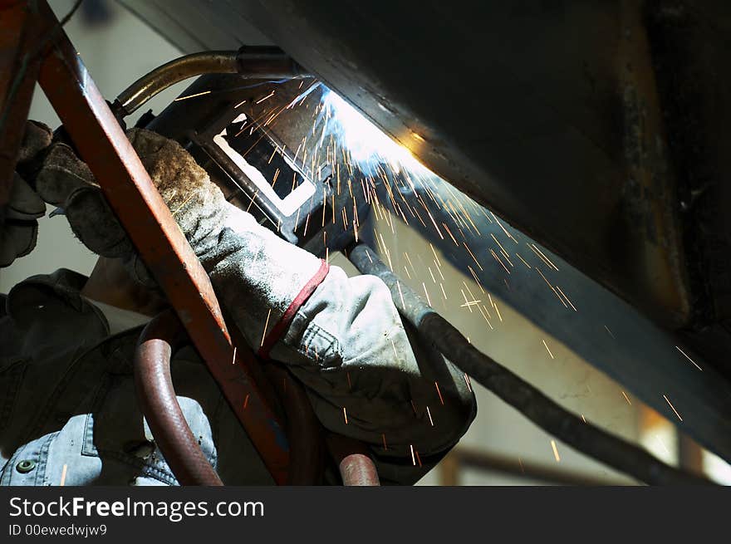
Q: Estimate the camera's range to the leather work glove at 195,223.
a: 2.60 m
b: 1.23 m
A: b
